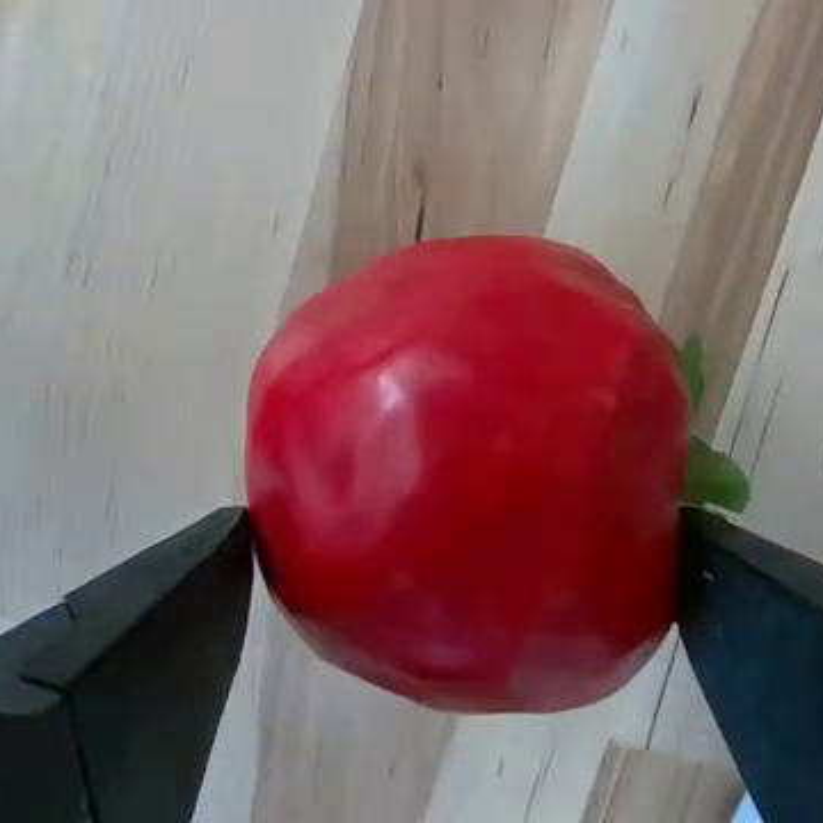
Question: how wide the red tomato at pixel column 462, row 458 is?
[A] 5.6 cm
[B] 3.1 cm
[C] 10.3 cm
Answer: A

